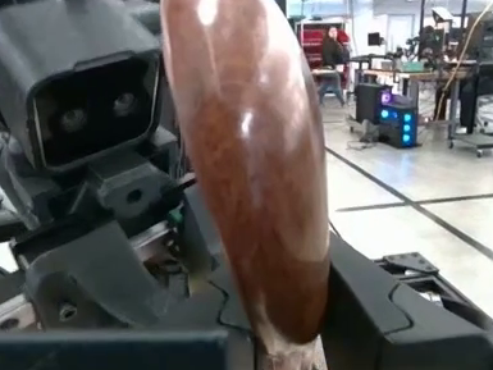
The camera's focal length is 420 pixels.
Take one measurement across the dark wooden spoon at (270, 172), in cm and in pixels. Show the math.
True size ≈ 2.1 cm
Endpoints: (202, 189), (324, 160)
Size in pixels = √((324 - 202)² + (189 - 160)²) = 125 px
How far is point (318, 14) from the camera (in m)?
4.875
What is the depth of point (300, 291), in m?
0.070
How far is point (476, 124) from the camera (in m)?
4.965
